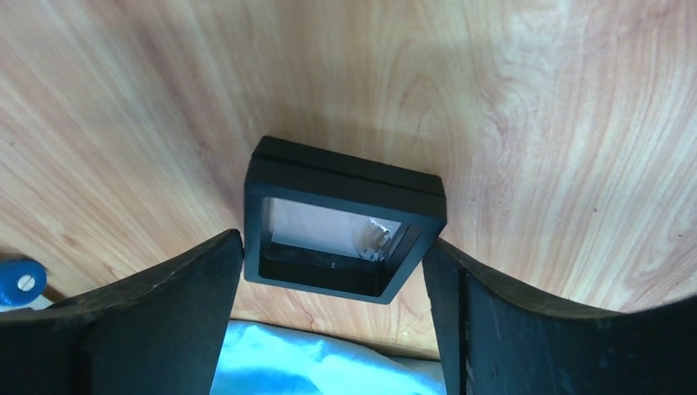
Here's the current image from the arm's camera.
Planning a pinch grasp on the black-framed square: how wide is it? Approx. 2.7 in.
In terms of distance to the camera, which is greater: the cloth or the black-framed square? The cloth.
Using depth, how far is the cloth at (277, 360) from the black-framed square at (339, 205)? Approx. 8.1 in.
